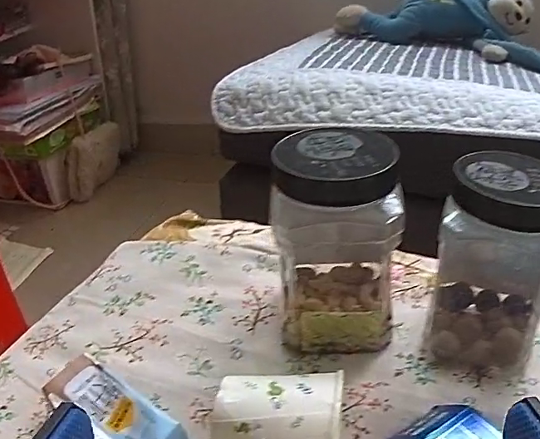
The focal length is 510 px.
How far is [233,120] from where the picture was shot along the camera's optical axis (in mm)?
708

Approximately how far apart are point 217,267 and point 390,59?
44.9 cm

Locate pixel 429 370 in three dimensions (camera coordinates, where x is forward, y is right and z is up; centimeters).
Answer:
(38.5, 12.8, -12.0)

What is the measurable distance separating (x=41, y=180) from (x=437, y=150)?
988mm

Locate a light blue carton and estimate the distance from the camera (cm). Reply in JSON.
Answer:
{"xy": [131, 427], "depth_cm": 32.4}

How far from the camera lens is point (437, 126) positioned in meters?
0.59

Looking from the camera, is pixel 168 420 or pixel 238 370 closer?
pixel 168 420

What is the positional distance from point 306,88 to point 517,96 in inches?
11.03

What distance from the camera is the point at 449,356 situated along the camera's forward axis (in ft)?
1.25

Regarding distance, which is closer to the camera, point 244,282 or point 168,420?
point 168,420

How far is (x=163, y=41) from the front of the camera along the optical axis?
1.32m

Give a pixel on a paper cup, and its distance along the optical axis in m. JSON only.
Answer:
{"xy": [281, 421], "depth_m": 0.303}

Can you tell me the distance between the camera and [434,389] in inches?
14.47

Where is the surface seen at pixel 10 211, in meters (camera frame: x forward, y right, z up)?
(1.258, -0.699, 0.034)

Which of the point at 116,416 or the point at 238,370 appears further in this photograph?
the point at 238,370

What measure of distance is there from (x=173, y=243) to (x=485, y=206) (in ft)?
1.12

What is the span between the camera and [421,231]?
0.68 metres

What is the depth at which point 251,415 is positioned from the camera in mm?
308

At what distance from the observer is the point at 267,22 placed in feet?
3.97
